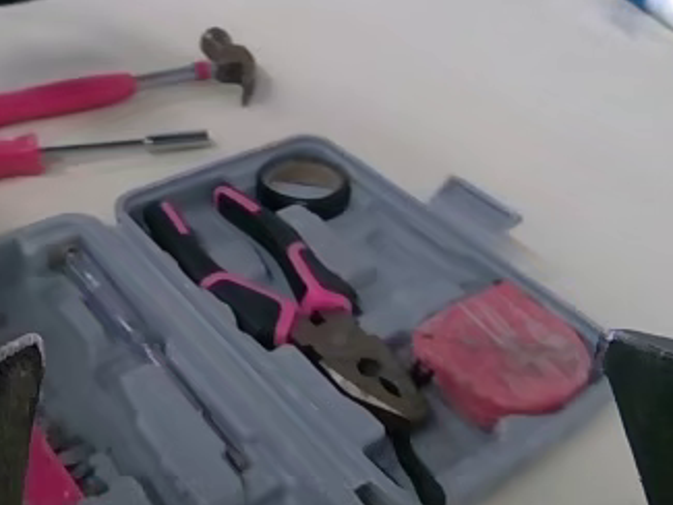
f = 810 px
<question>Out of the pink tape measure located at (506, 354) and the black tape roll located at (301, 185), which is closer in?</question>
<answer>pink tape measure</answer>
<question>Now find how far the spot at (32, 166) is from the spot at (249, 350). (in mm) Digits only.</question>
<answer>178</answer>
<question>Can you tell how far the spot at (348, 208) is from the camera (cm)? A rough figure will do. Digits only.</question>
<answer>38</answer>
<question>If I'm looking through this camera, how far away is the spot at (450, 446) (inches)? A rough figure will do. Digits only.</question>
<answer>11</answer>
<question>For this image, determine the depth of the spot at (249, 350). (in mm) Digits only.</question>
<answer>288</answer>
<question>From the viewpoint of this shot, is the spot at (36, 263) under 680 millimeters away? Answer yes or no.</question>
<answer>Yes</answer>
